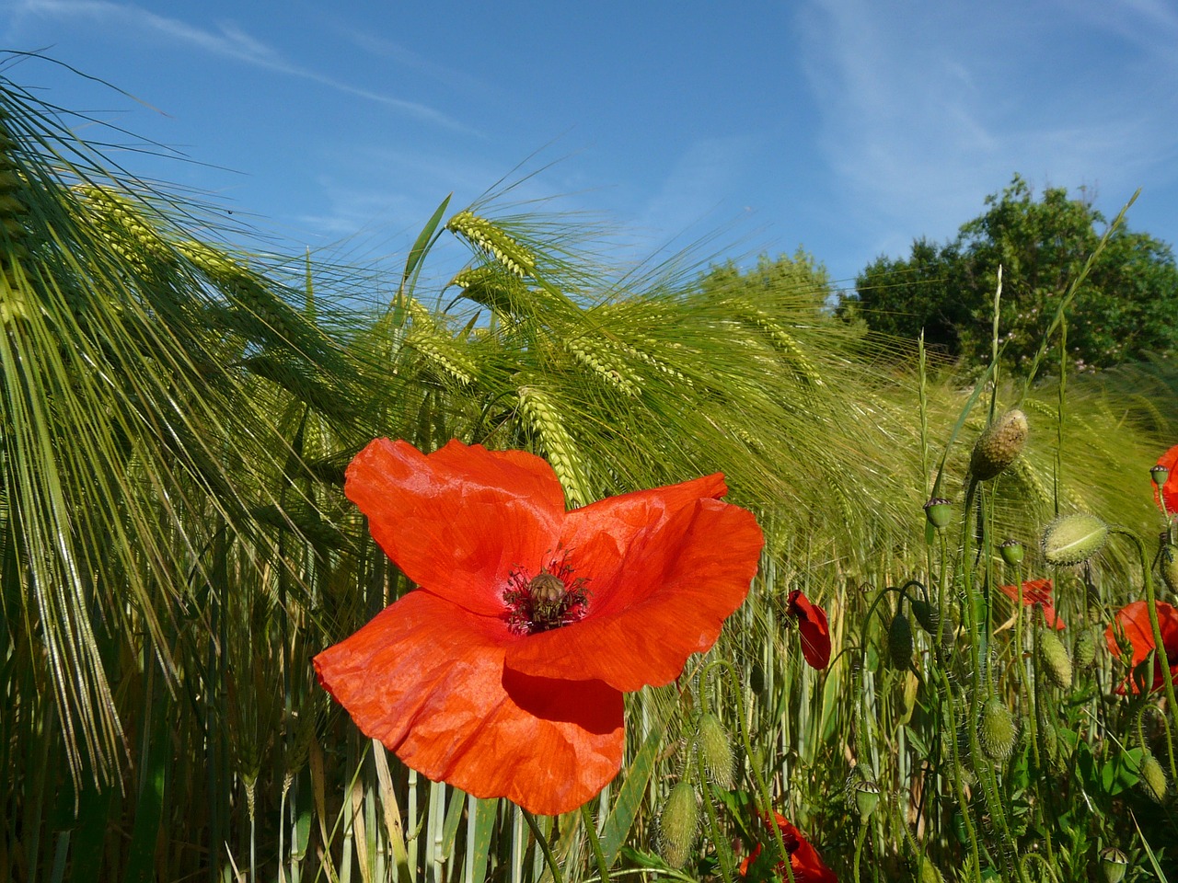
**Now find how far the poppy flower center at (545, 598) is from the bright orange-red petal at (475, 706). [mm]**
Approximately 31 mm.

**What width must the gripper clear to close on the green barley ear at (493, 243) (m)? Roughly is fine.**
Approximately 0.01 m.

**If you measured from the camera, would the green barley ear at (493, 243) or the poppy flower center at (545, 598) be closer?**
The poppy flower center.

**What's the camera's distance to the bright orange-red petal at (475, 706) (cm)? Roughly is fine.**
Approximately 21 cm.

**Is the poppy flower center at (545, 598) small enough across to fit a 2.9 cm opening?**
Yes.

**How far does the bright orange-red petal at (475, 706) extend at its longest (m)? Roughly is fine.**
Approximately 0.05 m.

